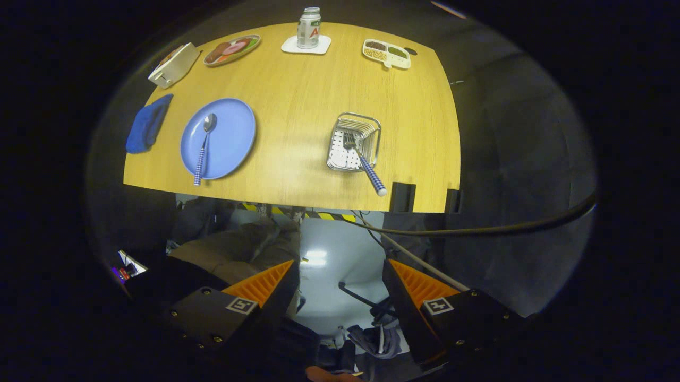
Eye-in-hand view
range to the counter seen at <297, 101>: 13 inches
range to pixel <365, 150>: 13 inches
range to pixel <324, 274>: 47 inches
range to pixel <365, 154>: 14 inches
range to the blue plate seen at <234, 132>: 12 inches
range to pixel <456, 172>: 16 inches
